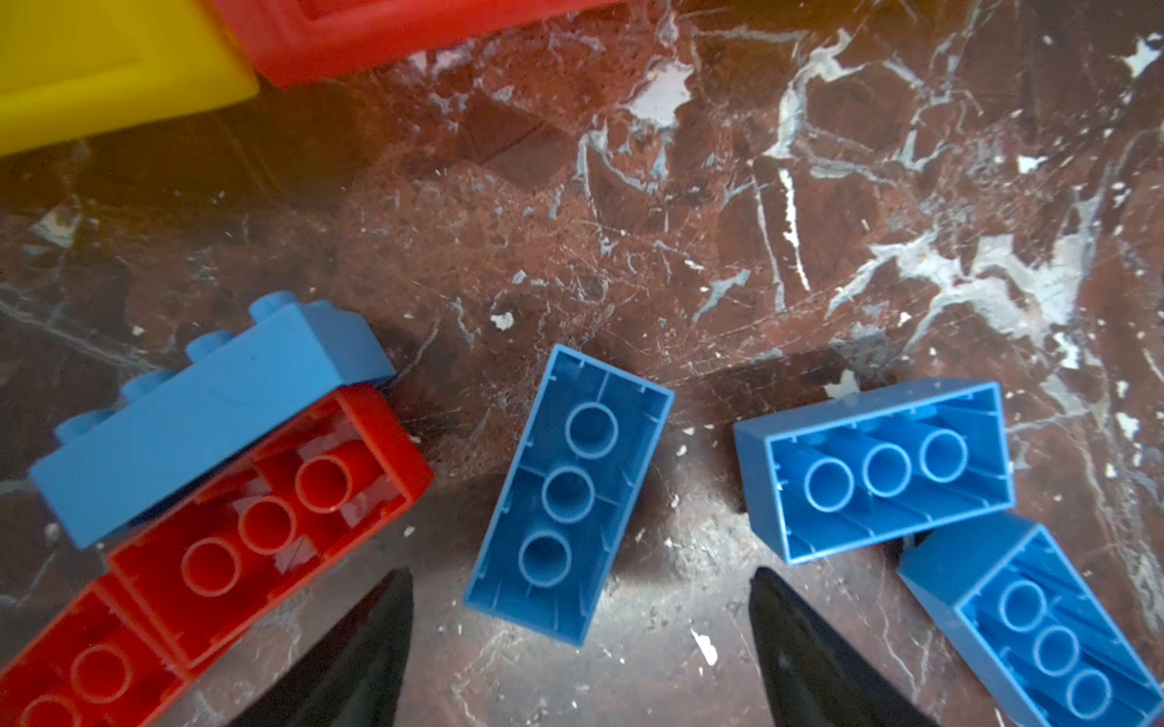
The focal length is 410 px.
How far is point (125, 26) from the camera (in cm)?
7.7
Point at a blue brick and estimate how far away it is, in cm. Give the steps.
Location: (600, 412)
Edge pixels: (522, 625), (615, 368)
Size in the image = √((615 − 522)² + (625 − 368)²) = 273 px
Real size ≈ 6.3 cm
Depth = focal length × real size / size in the image = 410 × 6.3 / 273 = 9.5 cm
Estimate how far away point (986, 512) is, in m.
0.107
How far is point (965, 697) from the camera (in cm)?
13.4
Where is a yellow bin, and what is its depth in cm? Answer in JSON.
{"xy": [103, 64], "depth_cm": 8.0}
